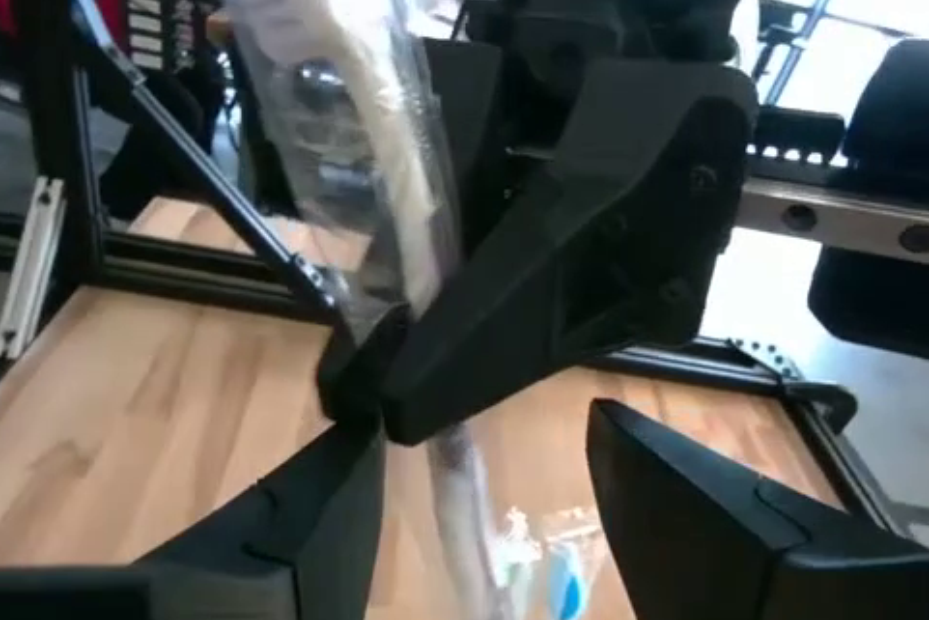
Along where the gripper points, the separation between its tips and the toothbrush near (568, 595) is 9 centimetres.
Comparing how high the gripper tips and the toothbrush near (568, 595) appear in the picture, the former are higher.
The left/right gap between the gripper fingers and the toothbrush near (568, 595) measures 4 centimetres right.
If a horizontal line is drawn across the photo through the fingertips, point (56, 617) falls below it.
